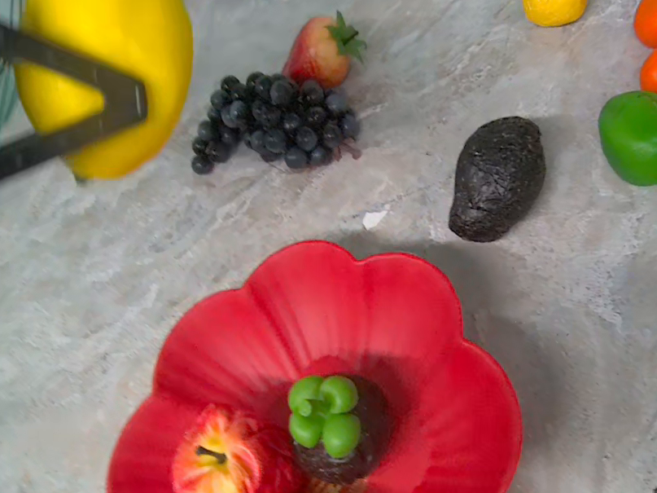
Q: On the horizontal interval spanning the centers of the avocado seen at x=501, y=168 and the red apple seen at x=235, y=470, which end, right or left, is the red apple seen at x=235, y=470 at?
A: Left
Q: If the red apple seen at x=235, y=470 were slid straight toward the avocado seen at x=501, y=168, would it move left or right across the image?
A: Right
Q: Suppose a haze effect is added that grows stronger toward the bottom of the picture; which of the red apple seen at x=235, y=470 or the avocado seen at x=501, y=168 looks hazier?
A: The red apple
